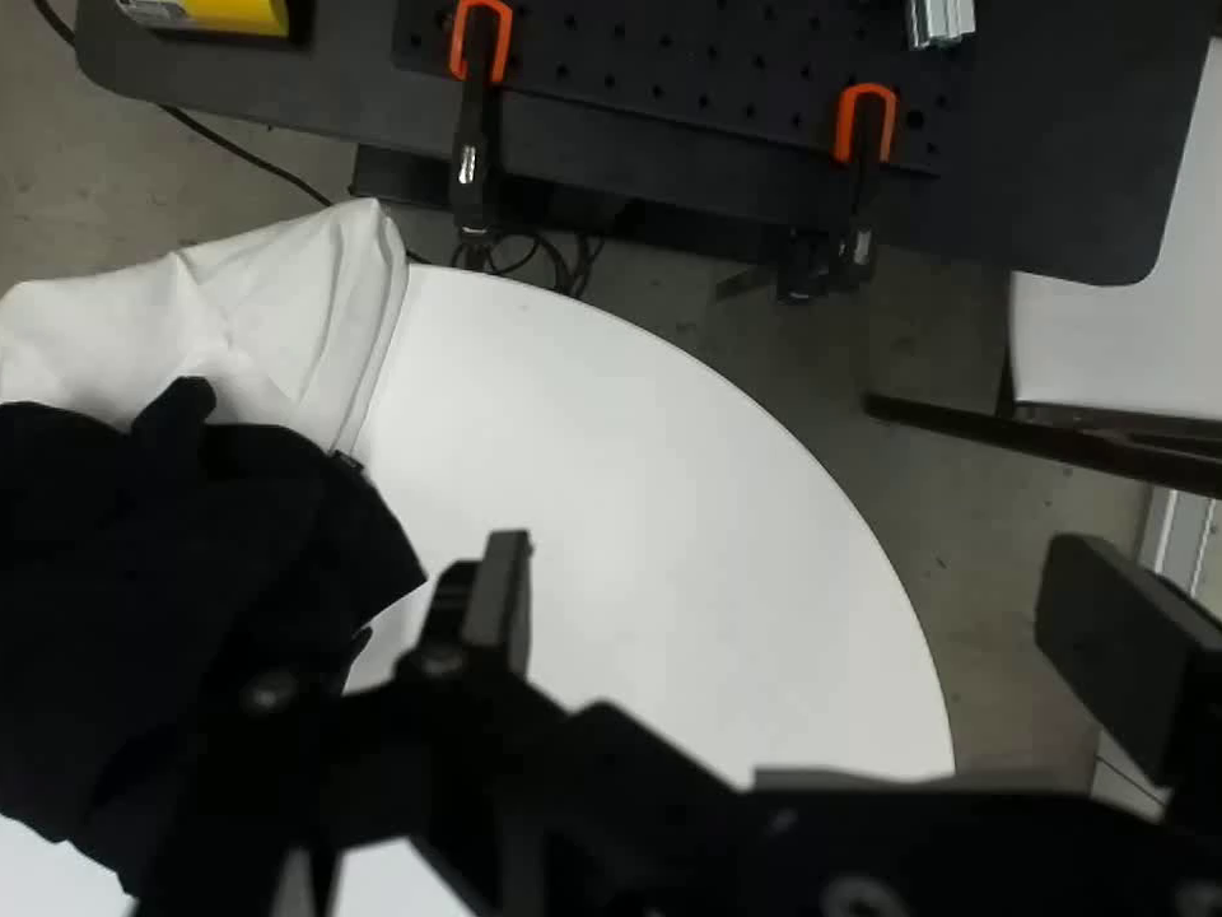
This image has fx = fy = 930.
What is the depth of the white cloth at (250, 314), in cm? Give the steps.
Actual size ≈ 25.6 cm
Endpoints: (10, 291), (393, 329)
Apparent size = sqrt((393 - 10)^2 + (329 - 291)^2) = 385 px
Depth = focal length * actual size / apparent size = 930 * 25.6 / 385 = 61.8 cm
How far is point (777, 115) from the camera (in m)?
0.527
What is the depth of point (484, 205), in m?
0.492
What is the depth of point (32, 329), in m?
0.618
